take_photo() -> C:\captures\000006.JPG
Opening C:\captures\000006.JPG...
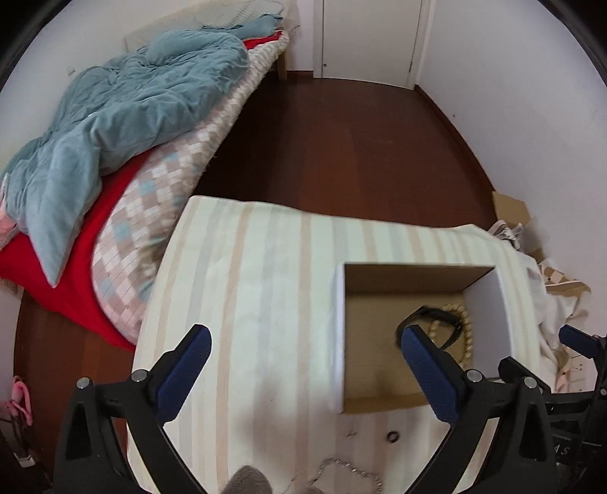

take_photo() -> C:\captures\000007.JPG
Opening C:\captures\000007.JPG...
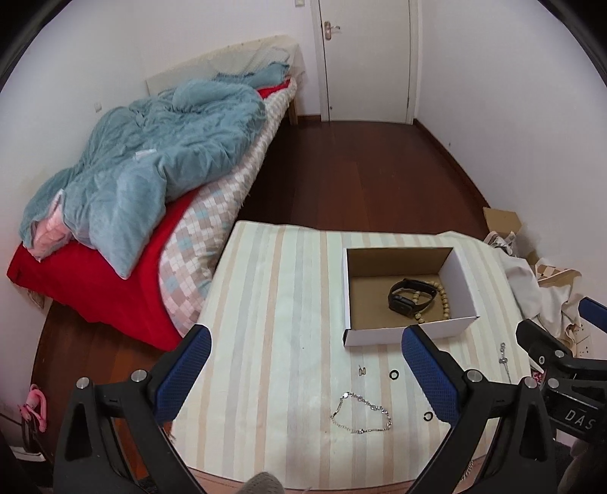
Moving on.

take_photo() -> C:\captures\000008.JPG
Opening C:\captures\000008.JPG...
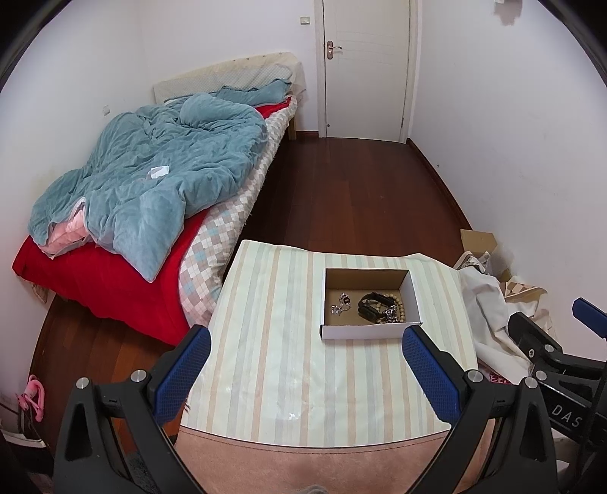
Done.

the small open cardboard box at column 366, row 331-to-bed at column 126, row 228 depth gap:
3.1 in
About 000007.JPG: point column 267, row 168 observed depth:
58.3 in
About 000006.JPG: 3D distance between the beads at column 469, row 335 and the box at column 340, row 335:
7.1 in
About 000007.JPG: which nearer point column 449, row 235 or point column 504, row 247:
Point column 449, row 235
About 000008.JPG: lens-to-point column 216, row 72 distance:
62.7 in
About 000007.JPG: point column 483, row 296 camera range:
12.7 in
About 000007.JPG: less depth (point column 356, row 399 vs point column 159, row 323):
Point column 356, row 399
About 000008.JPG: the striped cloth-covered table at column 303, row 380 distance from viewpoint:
14.9 in
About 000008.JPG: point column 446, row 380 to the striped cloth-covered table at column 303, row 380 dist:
14.3 in
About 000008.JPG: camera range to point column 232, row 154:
29.6 in
